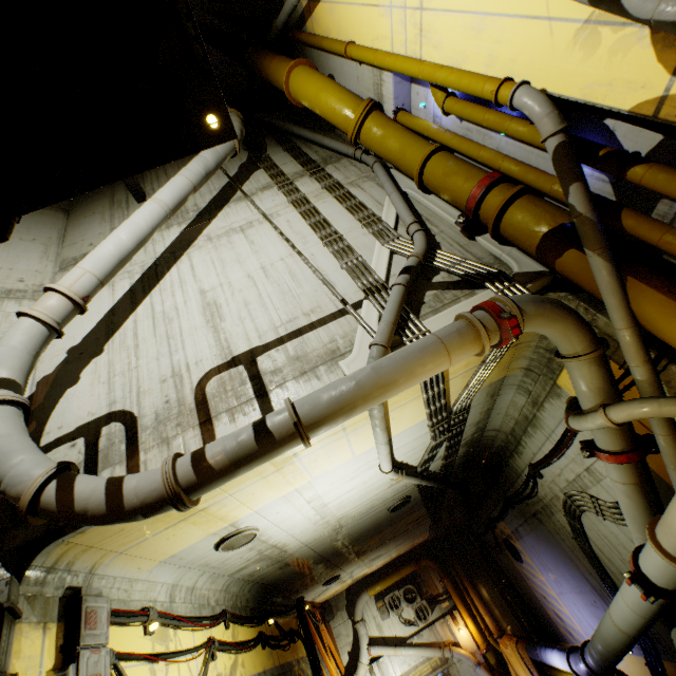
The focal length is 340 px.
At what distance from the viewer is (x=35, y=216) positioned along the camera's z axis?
9422mm

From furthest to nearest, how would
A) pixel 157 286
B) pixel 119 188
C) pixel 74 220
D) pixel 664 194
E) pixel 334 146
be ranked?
pixel 119 188 > pixel 74 220 > pixel 334 146 > pixel 157 286 > pixel 664 194

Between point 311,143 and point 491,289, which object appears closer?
point 491,289

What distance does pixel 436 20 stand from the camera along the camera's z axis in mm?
5215

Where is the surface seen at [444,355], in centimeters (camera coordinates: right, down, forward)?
(131, 22, 417)

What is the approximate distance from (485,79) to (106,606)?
8.81m

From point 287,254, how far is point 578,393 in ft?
18.2

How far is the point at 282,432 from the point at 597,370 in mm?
4263

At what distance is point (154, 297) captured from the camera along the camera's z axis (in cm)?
679

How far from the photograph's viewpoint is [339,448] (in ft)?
19.4

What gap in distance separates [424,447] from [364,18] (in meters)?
9.13

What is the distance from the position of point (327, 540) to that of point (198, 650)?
4.20 m

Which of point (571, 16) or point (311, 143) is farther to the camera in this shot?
point (311, 143)

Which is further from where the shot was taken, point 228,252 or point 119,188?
point 119,188

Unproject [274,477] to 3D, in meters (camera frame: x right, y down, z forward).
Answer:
(-1.06, 2.32, 5.59)

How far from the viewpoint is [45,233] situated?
899cm

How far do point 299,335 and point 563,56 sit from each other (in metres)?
4.77

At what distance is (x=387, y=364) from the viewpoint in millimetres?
4125

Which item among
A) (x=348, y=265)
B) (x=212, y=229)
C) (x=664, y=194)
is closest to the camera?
(x=664, y=194)

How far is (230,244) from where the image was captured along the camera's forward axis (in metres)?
7.55

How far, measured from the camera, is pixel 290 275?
21.3 ft

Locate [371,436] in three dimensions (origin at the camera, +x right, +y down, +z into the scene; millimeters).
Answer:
(606, 1799, 6156)

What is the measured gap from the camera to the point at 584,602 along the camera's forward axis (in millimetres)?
8984
